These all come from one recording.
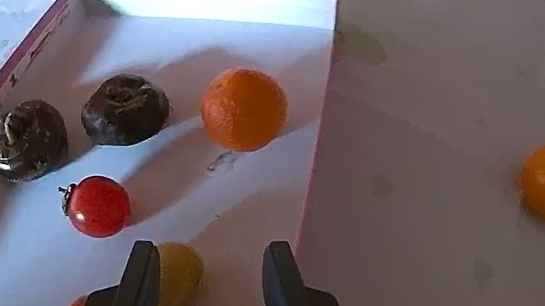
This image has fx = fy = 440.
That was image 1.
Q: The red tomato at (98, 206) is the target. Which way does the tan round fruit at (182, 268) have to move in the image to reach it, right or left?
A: Left
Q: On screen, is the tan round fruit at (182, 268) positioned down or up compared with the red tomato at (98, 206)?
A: Down
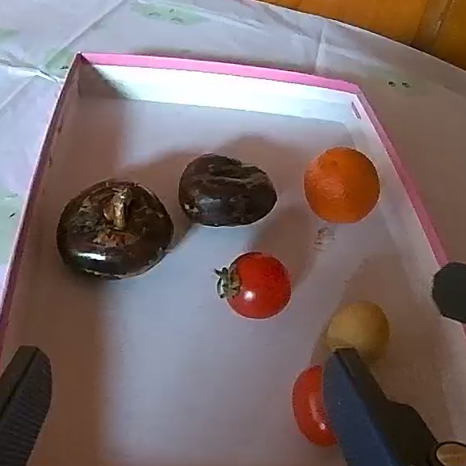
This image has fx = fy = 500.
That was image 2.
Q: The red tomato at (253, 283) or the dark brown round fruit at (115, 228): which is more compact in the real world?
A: The red tomato
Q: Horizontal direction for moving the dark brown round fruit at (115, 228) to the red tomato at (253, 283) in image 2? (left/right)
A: Right
